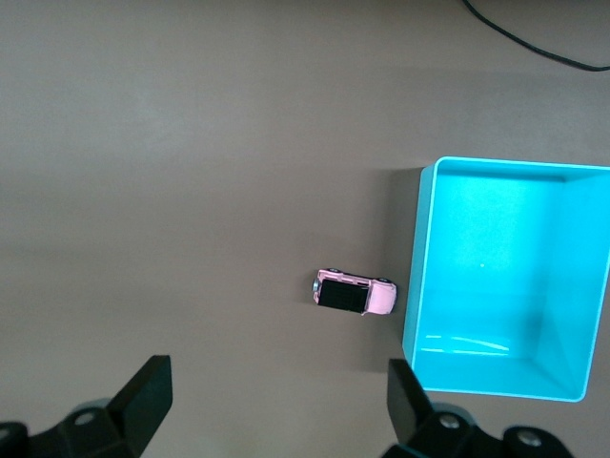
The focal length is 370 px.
Query: How much more must the gripper move forward for its fingers to be level with the jeep located at (355,293)?
Result: 0.391 metres
Query: From the wrist camera, does the jeep located at (355,293) show up left or right of the gripper?
Result: right
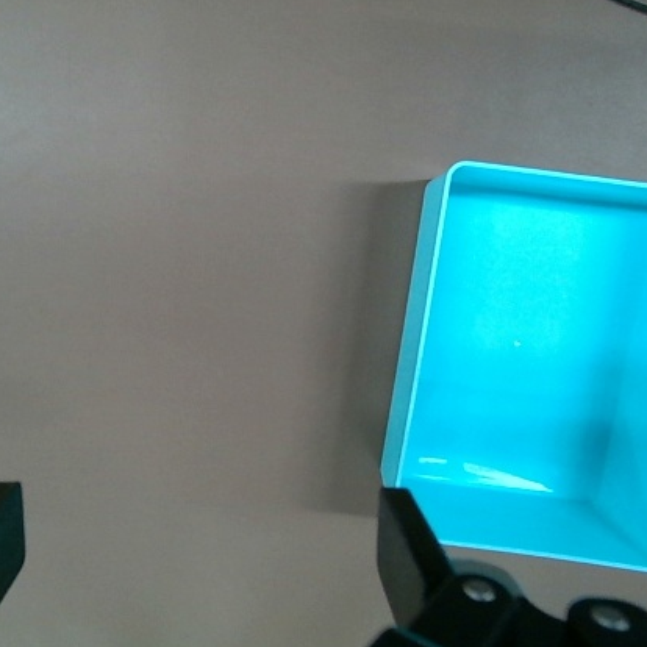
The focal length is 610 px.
Query: How much more must the gripper move forward for its fingers to be level with the bin located at (414,353)?
Result: 0.344 metres
Query: From the wrist camera, does the bin located at (414,353) show up left or right of the gripper?
Result: right
